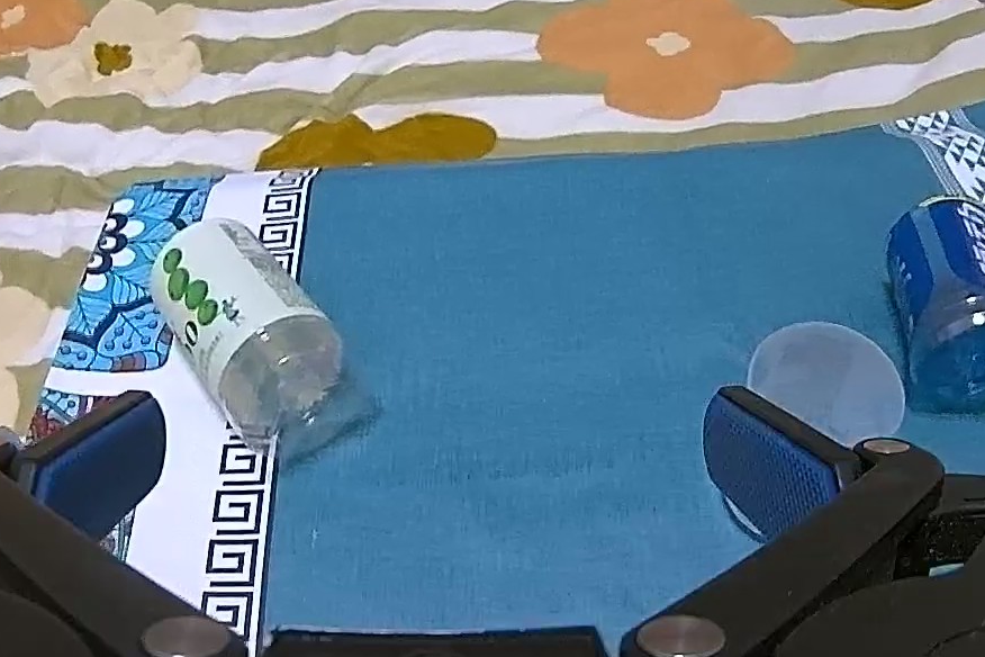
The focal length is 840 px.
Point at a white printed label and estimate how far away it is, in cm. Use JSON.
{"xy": [216, 281], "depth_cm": 36.2}
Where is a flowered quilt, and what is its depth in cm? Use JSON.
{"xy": [10, 73], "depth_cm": 102.1}
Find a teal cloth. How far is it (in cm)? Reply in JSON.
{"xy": [541, 327], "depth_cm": 40.7}
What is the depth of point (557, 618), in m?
0.295
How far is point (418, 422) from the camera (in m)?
0.371
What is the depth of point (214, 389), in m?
0.343
